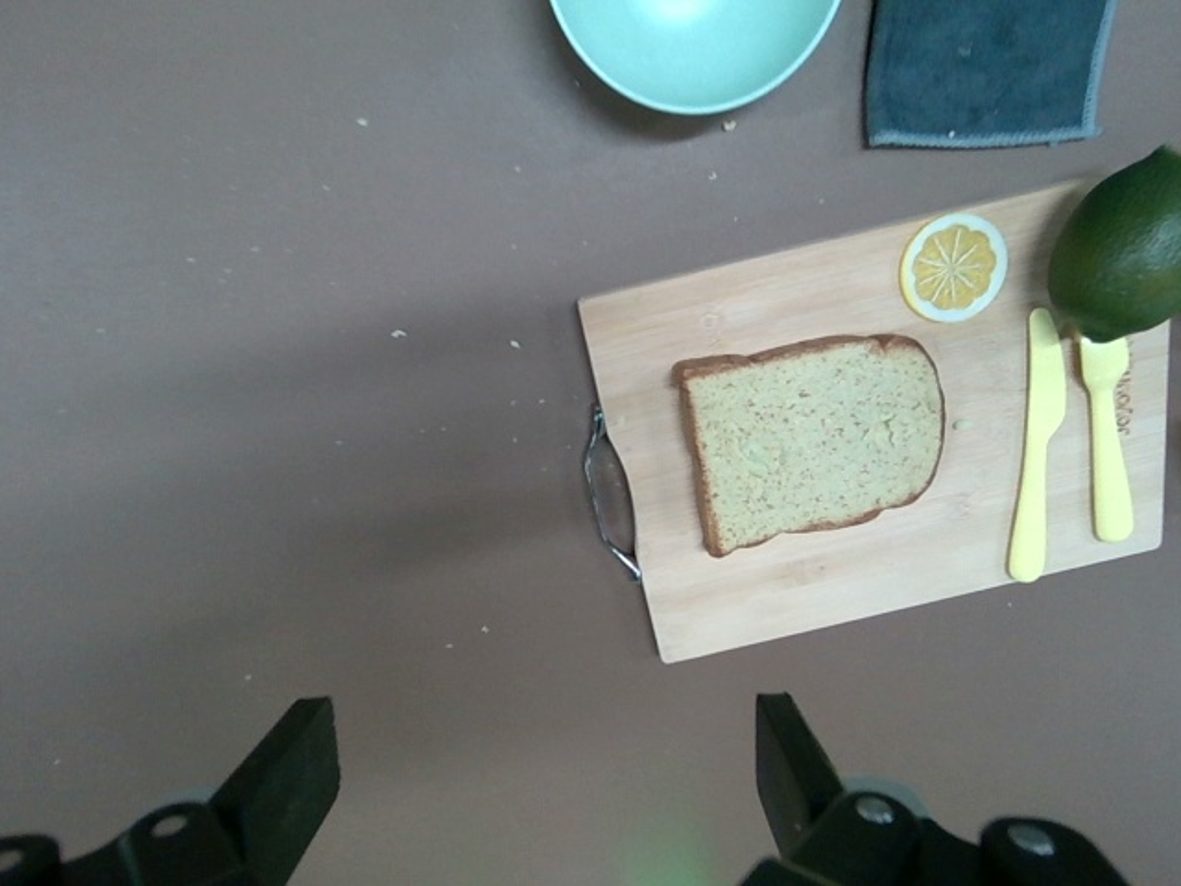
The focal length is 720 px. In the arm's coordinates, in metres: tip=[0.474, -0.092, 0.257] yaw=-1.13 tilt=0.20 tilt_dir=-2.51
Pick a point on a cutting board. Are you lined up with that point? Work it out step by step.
Cutting board: at (936, 549)
Where the gripper would land: (552, 409)
Gap right in the image ≈ 0.238 m
Gap up in the image ≈ -0.095 m
Image right, in the arm's axes = (cos(yaw), sin(yaw)) = (cos(-1.13), sin(-1.13)) = (0.427, -0.904)
Image up, in the arm's axes = (-sin(yaw), cos(yaw)) = (0.904, 0.427)
Move = gap right · image right + gap up · image up = 0.238 · (0.427, -0.904) + (-0.095) · (0.904, 0.427) = (0.016, -0.256) m
Goal = tip + move = (0.474, -0.092) + (0.016, -0.256) = (0.490, -0.348) m
Length of the move = √(0.016² + (-0.256)²) = 0.256 m
Lined up (within 0.02 m)? 0.256 ≥ 0.02, so no
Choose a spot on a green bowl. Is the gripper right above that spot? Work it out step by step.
Green bowl: at (683, 56)
Where the gripper would land: (552, 409)
Gap right in the image ≈ 0.069 m
Gap up in the image ≈ 0.181 m
Image right, in the arm's axes = (cos(yaw), sin(yaw)) = (cos(-1.13), sin(-1.13)) = (0.427, -0.904)
Image up, in the arm's axes = (-sin(yaw), cos(yaw)) = (0.904, 0.427)
Move = gap right · image right + gap up · image up = 0.069 · (0.427, -0.904) + 0.181 · (0.904, 0.427) = (0.193, 0.015) m
Goal = tip + move = (0.474, -0.092) + (0.193, 0.015) = (0.667, -0.077) m
Length of the move = √(0.193² + 0.015²) = 0.194 m
Lined up (within 0.02 m)? 0.194 ≥ 0.02, so no
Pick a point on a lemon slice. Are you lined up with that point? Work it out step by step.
Lemon slice: at (956, 259)
Where the gripper would land: (552, 409)
Gap right in the image ≈ 0.222 m
Gap up in the image ≈ 0.082 m
Image right, in the arm's axes = (cos(yaw), sin(yaw)) = (cos(-1.13), sin(-1.13)) = (0.427, -0.904)
Image up, in the arm's axes = (-sin(yaw), cos(yaw)) = (0.904, 0.427)
Move = gap right · image right + gap up · image up = 0.222 · (0.427, -0.904) + 0.082 · (0.904, 0.427) = (0.169, -0.166) m
Goal = tip + move = (0.474, -0.092) + (0.169, -0.166) = (0.643, -0.258) m
Length of the move = √(0.169² + (-0.166)²) = 0.237 m
Lined up (within 0.02 m)? 0.237 ≥ 0.02, so no
